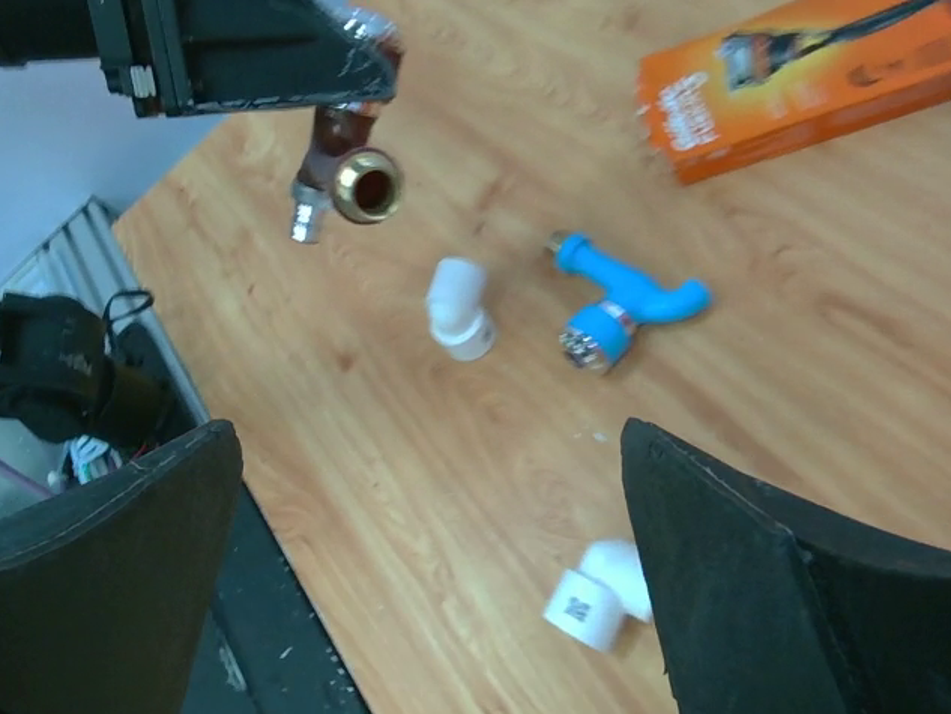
Prompt: Going from the top of the image toward the bottom, which do you get to later: the brown faucet or the white cylinder at 586,609?
Response: the white cylinder

Prompt: The arm sets a ruler down so it separates the brown faucet from the white cylinder at 586,609. Which side of the ruler is the white cylinder at 586,609 on in the image, left or right?
Response: right

Prompt: Were the white cylinder at 586,609 and the brown faucet swapped, would the camera then see the brown faucet to the left or right of the white cylinder at 586,609?
Response: right

Prompt: If the two objects were slid sideways until they lined up along the camera's line of sight, which would block the other from view, the white elbow fitting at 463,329 or the brown faucet?
Response: the brown faucet

